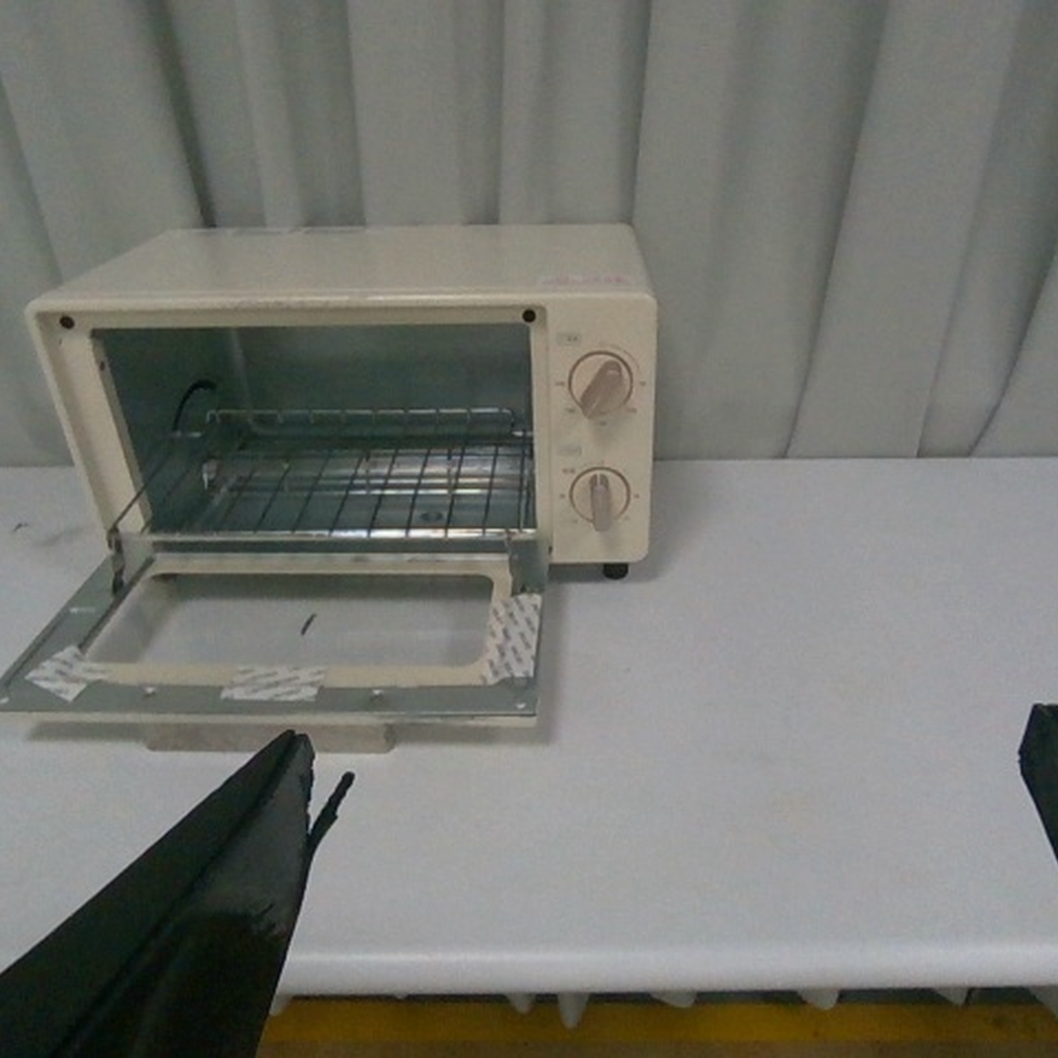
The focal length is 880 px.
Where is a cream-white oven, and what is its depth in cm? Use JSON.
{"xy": [347, 439], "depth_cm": 70.0}
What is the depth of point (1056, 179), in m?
0.649
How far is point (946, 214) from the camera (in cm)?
63.8
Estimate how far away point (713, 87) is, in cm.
59.6
